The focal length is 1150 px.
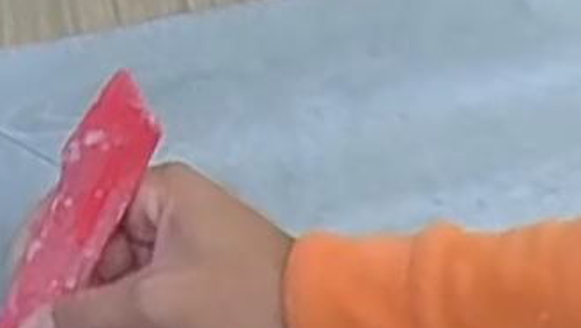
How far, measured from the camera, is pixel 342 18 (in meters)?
0.610

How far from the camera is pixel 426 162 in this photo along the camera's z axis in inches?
22.20

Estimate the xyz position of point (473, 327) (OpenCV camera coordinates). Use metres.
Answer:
(0.065, 0.058, 0.413)

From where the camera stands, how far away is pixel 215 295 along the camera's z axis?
44.6 cm

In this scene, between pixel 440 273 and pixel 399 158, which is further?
pixel 399 158

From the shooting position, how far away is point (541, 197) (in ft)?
1.830

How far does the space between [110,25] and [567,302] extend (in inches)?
12.34

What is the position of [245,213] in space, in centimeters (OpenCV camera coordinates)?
(-1.9, 2.1, 47.9)

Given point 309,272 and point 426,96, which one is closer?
point 309,272

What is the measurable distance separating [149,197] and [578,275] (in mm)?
178

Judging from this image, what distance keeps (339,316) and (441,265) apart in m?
0.045

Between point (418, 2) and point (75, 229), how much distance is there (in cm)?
24.1

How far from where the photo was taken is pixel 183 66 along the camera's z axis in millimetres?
591

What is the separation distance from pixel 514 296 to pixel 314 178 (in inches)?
6.94

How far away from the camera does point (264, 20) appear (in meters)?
0.610

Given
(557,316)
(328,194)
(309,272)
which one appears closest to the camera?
(557,316)

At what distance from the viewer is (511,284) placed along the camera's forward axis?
16.15 inches

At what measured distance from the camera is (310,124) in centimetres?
58.0

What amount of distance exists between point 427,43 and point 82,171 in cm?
21.4

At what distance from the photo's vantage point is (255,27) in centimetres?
60.7

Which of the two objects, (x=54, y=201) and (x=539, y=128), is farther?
(x=539, y=128)

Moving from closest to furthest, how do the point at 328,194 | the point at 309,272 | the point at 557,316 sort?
the point at 557,316 < the point at 309,272 < the point at 328,194

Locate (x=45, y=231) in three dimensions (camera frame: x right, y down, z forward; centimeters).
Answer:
(-10.0, 2.7, 47.3)
